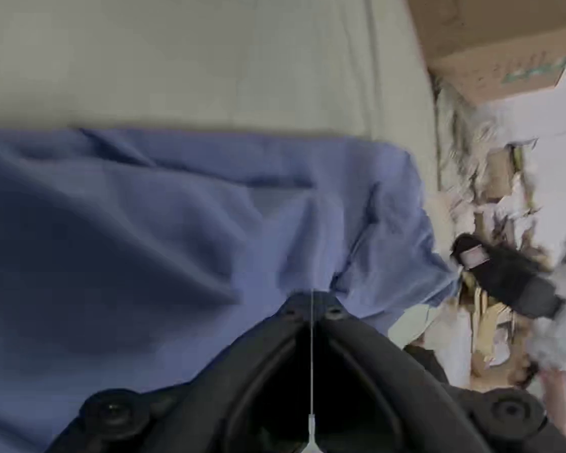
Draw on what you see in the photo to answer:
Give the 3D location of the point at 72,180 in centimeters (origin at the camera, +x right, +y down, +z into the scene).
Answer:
(-7.9, -1.3, 9.0)

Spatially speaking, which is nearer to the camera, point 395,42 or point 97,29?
point 97,29

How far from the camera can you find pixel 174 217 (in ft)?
0.399

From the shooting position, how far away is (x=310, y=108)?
207mm

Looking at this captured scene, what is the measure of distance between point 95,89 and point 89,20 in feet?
0.112

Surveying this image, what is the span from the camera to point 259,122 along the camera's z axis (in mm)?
167

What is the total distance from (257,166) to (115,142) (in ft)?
0.269

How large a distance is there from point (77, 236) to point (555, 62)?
1.119m

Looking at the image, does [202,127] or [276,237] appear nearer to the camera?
[202,127]

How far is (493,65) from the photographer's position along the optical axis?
597 mm

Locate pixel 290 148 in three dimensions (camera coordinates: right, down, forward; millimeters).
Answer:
(4, -50, 182)

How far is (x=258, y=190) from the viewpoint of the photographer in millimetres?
160

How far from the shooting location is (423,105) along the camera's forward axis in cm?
51.9

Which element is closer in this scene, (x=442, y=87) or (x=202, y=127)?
(x=202, y=127)

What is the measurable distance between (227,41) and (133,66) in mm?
65

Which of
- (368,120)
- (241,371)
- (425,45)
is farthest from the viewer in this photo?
(425,45)

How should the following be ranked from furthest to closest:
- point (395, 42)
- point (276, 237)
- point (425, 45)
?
point (425, 45)
point (395, 42)
point (276, 237)

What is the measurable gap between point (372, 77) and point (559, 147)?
214.6cm

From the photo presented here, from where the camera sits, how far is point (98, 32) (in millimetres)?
90

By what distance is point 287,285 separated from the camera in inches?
6.76

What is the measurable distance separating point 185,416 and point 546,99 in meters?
2.317

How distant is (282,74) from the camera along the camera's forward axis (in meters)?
0.182

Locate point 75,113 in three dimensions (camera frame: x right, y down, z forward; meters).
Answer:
(-0.084, -0.040, 0.089)
